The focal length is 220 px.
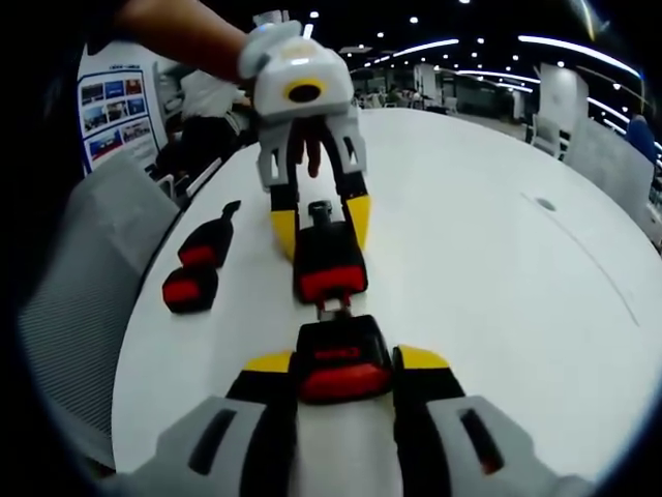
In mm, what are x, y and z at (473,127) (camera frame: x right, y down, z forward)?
(609, -569, 724)

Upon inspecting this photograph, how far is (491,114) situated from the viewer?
150.32 inches

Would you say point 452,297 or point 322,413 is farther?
point 452,297

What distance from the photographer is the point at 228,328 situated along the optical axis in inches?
5.85

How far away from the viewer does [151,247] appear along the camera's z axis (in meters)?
0.249

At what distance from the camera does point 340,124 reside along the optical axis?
0.535ft

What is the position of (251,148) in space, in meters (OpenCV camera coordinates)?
(-0.317, -0.389, 0.693)

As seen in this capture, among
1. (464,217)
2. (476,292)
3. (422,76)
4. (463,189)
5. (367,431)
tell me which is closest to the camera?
(367,431)

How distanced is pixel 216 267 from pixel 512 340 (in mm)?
270

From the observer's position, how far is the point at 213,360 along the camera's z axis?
0.127m

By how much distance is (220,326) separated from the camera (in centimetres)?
15.0

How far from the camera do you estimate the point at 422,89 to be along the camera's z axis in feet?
13.705

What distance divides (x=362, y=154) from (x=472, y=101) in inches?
253.88

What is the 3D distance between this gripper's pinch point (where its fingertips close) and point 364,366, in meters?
0.033

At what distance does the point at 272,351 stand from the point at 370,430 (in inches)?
3.19

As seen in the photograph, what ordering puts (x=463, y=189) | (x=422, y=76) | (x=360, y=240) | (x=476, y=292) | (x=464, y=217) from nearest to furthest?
(x=476, y=292)
(x=360, y=240)
(x=464, y=217)
(x=463, y=189)
(x=422, y=76)

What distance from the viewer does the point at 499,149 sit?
18.01 inches

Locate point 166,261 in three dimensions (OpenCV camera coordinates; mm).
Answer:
(-234, 10, 230)

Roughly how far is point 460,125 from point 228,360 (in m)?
1.104

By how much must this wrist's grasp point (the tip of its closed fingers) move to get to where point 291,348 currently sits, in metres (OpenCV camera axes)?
(-0.035, 0.001, 0.008)

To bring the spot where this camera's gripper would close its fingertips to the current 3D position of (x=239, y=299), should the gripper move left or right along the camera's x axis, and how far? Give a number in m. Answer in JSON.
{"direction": "left", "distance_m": 0.088}

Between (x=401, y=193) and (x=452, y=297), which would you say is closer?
(x=452, y=297)

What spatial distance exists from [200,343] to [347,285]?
0.126 m

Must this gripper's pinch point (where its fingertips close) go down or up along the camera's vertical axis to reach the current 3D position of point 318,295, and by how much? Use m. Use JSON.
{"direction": "up", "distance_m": 0.034}

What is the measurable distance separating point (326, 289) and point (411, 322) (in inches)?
2.45

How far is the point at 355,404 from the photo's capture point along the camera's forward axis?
0.102m
